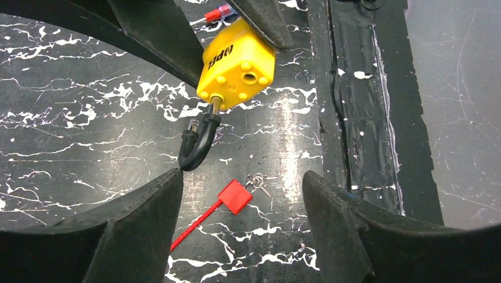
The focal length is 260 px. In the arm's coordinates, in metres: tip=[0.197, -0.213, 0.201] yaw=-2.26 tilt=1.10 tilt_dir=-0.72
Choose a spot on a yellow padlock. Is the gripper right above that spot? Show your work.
Yellow padlock: at (238, 55)
Going straight down, the gripper lands at: (235, 189)
Error right in the image ≈ -0.004 m
Error up in the image ≈ 0.054 m
Image right, in the arm's axes = (cos(yaw), sin(yaw)) = (cos(-2.26), sin(-2.26)) = (-0.636, -0.772)
Image up, in the arm's axes = (-sin(yaw), cos(yaw)) = (0.772, -0.636)
Move = error right · image right + error up · image up = -0.004 · (-0.636, -0.772) + 0.054 · (0.772, -0.636) = (0.044, -0.031) m
Goal = tip + move = (0.197, -0.213) + (0.044, -0.031) = (0.241, -0.244) m
Length of the move = √(0.044² + (-0.031)²) = 0.054 m
Lined up (within 0.02 m)? 0.054 ≥ 0.02, so no
